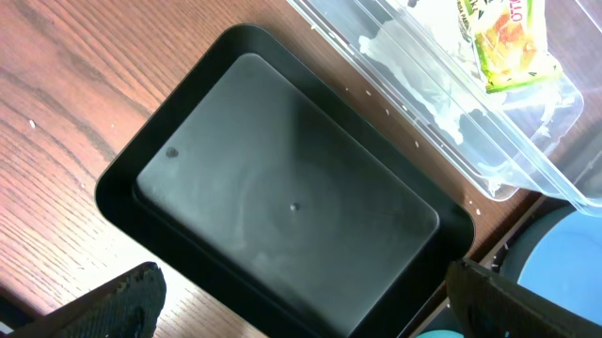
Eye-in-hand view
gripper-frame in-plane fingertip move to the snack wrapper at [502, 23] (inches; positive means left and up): (-6.2, 2.8)
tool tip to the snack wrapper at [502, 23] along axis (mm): 193
